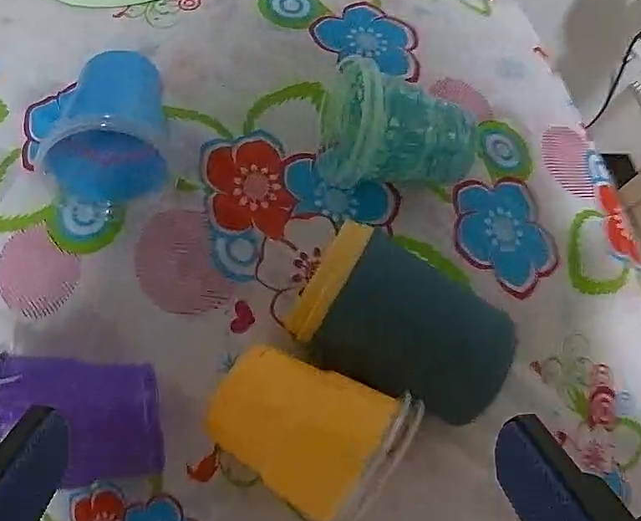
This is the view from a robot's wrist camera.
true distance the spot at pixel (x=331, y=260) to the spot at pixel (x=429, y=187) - 12.3 cm
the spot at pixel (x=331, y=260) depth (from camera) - 23.5 cm
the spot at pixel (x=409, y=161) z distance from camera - 28.1 cm
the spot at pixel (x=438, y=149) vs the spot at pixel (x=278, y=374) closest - the spot at pixel (x=278, y=374)
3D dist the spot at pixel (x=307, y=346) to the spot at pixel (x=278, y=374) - 3.5 cm
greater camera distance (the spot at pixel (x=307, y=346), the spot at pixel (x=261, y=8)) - the spot at pixel (x=261, y=8)
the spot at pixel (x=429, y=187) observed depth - 32.7 cm
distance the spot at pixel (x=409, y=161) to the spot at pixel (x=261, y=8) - 18.8 cm
